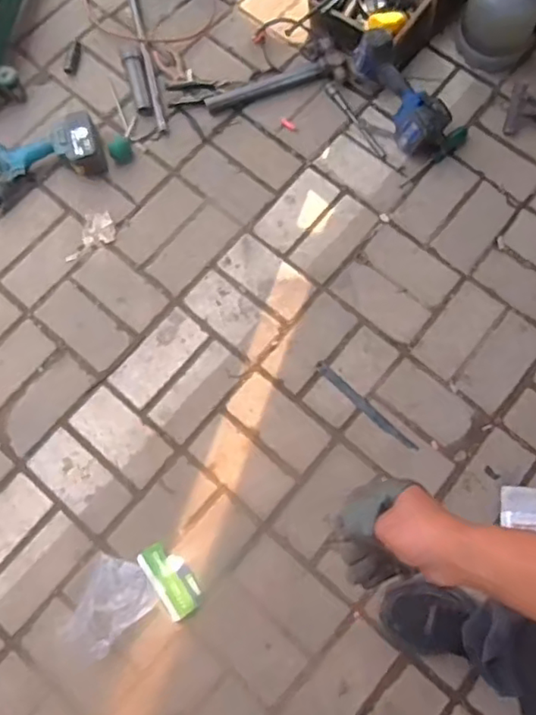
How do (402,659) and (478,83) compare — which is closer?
(402,659)

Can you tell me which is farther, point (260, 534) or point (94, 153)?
point (94, 153)

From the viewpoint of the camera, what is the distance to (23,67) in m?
1.268

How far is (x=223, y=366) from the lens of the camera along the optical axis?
43.85 inches

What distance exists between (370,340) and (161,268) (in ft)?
1.393

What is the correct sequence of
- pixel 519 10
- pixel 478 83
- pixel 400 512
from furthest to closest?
pixel 478 83 → pixel 519 10 → pixel 400 512

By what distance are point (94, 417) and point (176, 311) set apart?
0.240m

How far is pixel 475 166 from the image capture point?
1170 millimetres

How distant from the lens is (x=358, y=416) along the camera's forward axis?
3.546ft

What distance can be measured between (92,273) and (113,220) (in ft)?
0.382

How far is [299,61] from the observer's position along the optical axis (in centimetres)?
123.2

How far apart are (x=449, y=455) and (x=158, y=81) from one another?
95.2 centimetres

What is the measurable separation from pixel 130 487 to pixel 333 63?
932 millimetres

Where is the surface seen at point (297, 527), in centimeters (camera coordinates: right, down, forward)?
(5.2, 28.6, 104.9)

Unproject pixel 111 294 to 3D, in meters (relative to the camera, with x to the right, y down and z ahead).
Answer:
(-0.297, -0.123, 1.160)

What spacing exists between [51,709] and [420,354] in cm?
84.3

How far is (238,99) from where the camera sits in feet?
4.017

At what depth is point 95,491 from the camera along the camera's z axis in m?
1.085

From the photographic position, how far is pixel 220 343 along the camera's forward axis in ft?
3.691

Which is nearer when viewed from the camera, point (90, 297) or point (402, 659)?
point (402, 659)

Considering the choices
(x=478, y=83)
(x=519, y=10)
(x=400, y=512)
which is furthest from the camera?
(x=478, y=83)

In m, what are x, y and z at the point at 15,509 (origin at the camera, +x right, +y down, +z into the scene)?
(-0.430, 0.257, 1.085)

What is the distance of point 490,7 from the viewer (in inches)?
43.43
